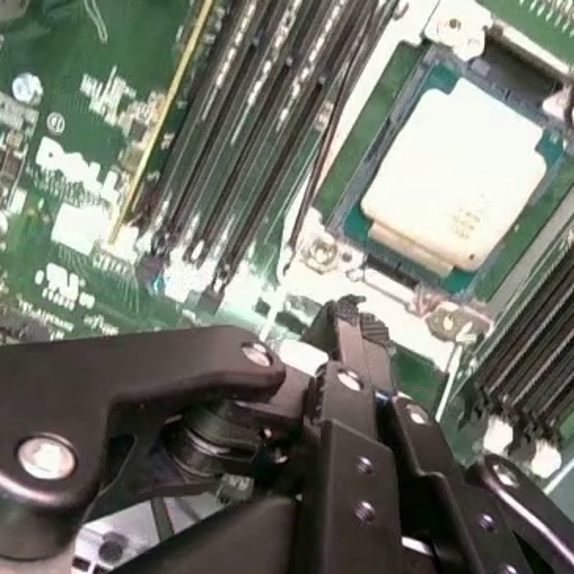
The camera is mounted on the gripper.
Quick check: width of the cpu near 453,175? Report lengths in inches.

1.7 in.

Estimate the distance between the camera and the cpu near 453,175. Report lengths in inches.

7.1 in.

